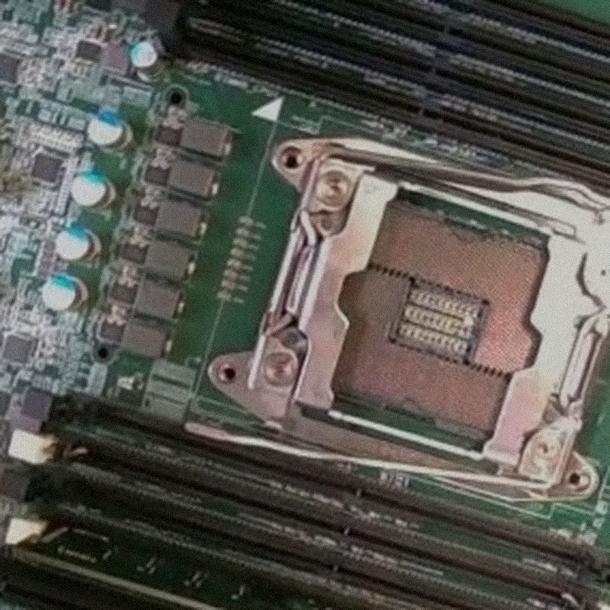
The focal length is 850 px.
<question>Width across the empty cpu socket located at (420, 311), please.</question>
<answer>5.1 cm</answer>
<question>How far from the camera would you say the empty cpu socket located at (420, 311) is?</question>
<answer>21.2 cm</answer>
